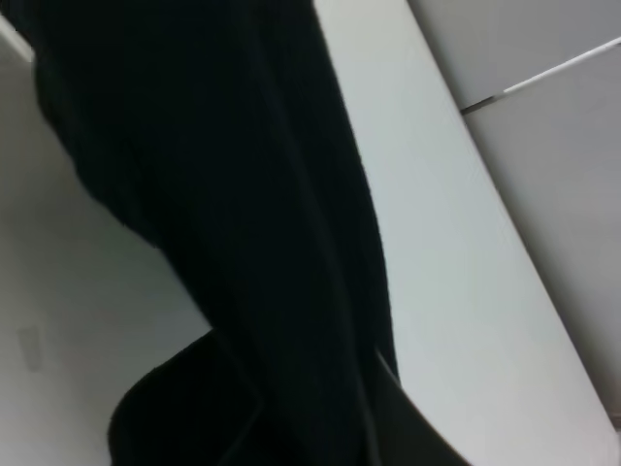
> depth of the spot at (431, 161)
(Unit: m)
Its depth is about 0.609 meters.
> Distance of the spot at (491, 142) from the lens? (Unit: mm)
It's 683 millimeters away.
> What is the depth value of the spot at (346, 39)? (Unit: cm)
It's 57.5 centimeters away.
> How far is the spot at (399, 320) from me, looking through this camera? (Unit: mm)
Maybe 569 millimeters.
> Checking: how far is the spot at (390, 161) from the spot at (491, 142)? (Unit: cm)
About 16.5 centimeters.
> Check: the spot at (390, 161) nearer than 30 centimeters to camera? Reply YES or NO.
NO
